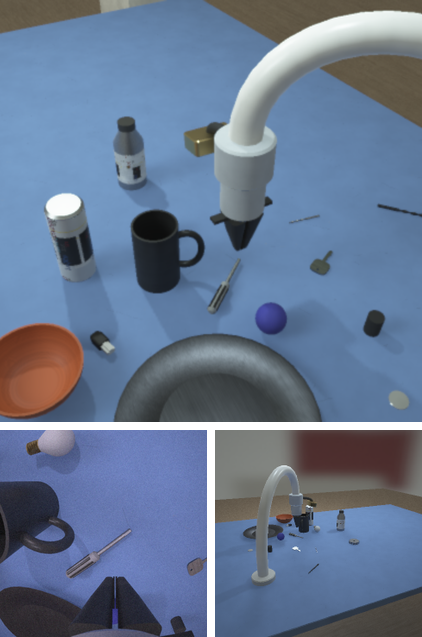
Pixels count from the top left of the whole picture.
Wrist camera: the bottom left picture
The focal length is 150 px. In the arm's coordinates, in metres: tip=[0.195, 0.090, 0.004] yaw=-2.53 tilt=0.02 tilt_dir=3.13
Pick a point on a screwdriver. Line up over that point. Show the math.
Screwdriver: pixel (92, 558)
Going straight down, the gripper lands at: (114, 549)
Gap right in the image ≈ -0.028 m
Gap up in the image ≈ -0.006 m
Image right, in the arm's axes = (cos(yaw), sin(yaw)) = (cos(-2.53), sin(-2.53)) = (-0.819, -0.574)
Image up, in the arm's axes = (-sin(yaw), cos(yaw)) = (0.574, -0.819)
Move = gap right · image right + gap up · image up = -0.028 · (-0.819, -0.574) + (-0.006) · (0.574, -0.819) = (0.019, 0.021) m
Goal = tip + move = (0.195, 0.090) + (0.019, 0.021) = (0.214, 0.111) m
Length of the move = √(0.019² + 0.021²) = 0.028 m
Lined up to begin with (within 0.02 m)? 0.028 ≥ 0.02, so no
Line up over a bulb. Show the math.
Bulb: pixel (53, 441)
Going straight down, the gripper lands at: (114, 549)
Gap right in the image ≈ -0.061 m
Gap up in the image ≈ 0.131 m
Image right, in the arm's axes = (cos(yaw), sin(yaw)) = (cos(-2.53), sin(-2.53)) = (-0.819, -0.574)
Image up, in the arm's axes = (-sin(yaw), cos(yaw)) = (0.574, -0.819)
Move = gap right · image right + gap up · image up = -0.061 · (-0.819, -0.574) + 0.131 · (0.574, -0.819) = (0.125, -0.072) m
Goal = tip + move = (0.195, 0.090) + (0.125, -0.072) = (0.320, 0.018) m
Length of the move = √(0.125² + (-0.072)²) = 0.144 m
Lined up to begin with (within 0.02 m)? 0.144 ≥ 0.02, so no
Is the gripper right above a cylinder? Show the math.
Cylinder: pixel (177, 625)
Going straight down, the gripper lands at: (114, 549)
Gap right in the image ≈ 0.115 m
Gap up in the image ≈ -0.154 m
Image right, in the arm's axes = (cos(yaw), sin(yaw)) = (cos(-2.53), sin(-2.53)) = (-0.819, -0.574)
Image up, in the arm's axes = (-sin(yaw), cos(yaw)) = (0.574, -0.819)
Move = gap right · image right + gap up · image up = 0.115 · (-0.819, -0.574) + (-0.154) · (0.574, -0.819) = (-0.183, 0.060) m
Goal = tip + move = (0.195, 0.090) + (-0.183, 0.060) = (0.012, 0.150) m
Length of the move = √((-0.183)² + 0.060²) = 0.193 m
Lined up (within 0.02 m)? 0.193 ≥ 0.02, so no
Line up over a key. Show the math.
Key: pixel (197, 564)
Going straight down, the gripper lands at: (114, 549)
Gap right in the image ≈ 0.129 m
Gap up in the image ≈ -0.033 m
Image right, in the arm's axes = (cos(yaw), sin(yaw)) = (cos(-2.53), sin(-2.53)) = (-0.819, -0.574)
Image up, in the arm's axes = (-sin(yaw), cos(yaw)) = (0.574, -0.819)
Move = gap right · image right + gap up · image up = 0.129 · (-0.819, -0.574) + (-0.033) · (0.574, -0.819) = (-0.125, -0.047) m
Goal = tip + move = (0.195, 0.090) + (-0.125, -0.047) = (0.070, 0.043) m
Length of the move = √((-0.125)² + (-0.047)²) = 0.134 m
Lined up to begin with (within 0.02 m)? 0.134 ≥ 0.02, so no
